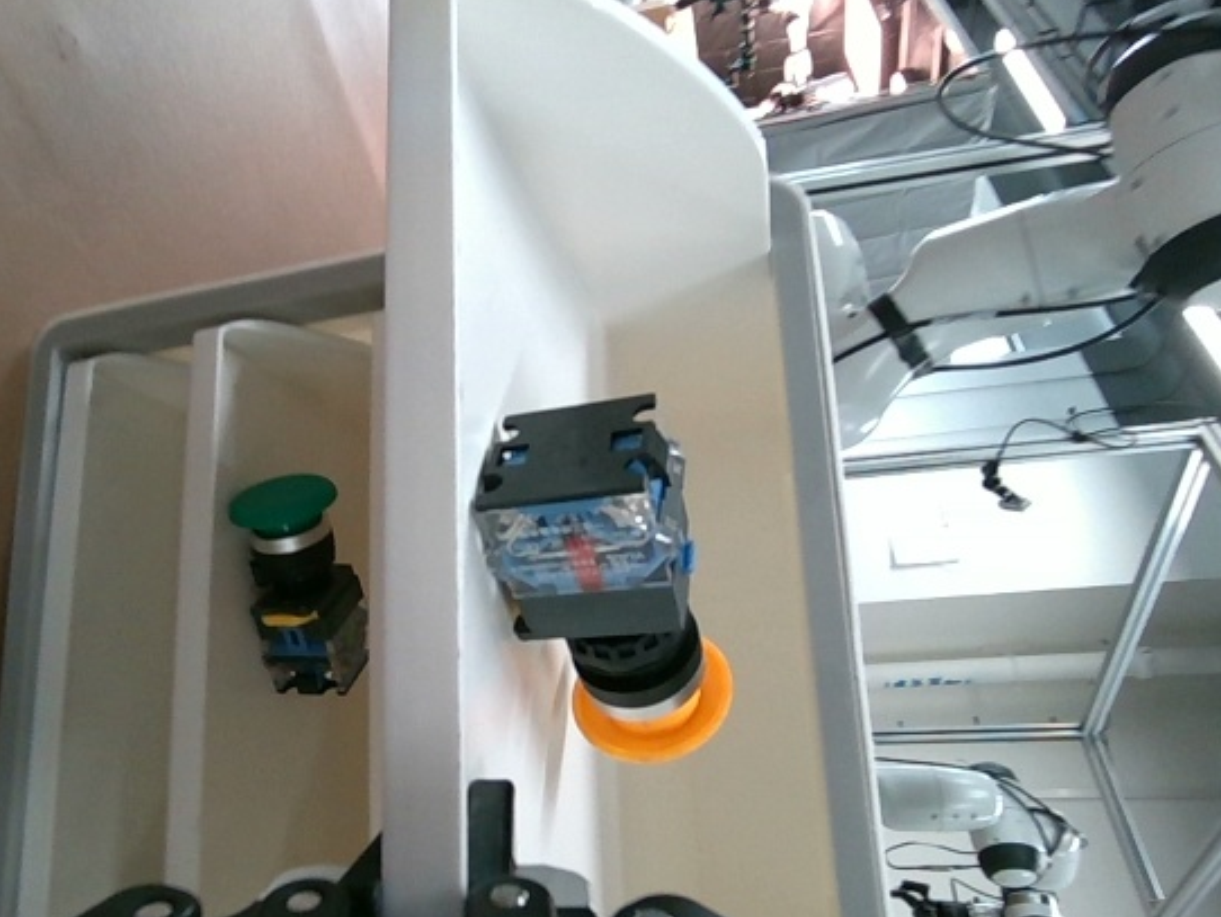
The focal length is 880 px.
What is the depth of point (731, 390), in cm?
28.4
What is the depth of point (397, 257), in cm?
15.6
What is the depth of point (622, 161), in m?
0.245
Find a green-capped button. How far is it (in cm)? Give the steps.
Position in the image: (280, 508)
Opposite edges: (234, 523), (337, 489)
Apparent span = sqrt((337 - 234)^2 + (523 - 489)^2) = 108 px
Physical span: about 3.8 cm
Depth = focal length * physical span / apparent span = 880 * 3.8 / 108 = 31.0 cm
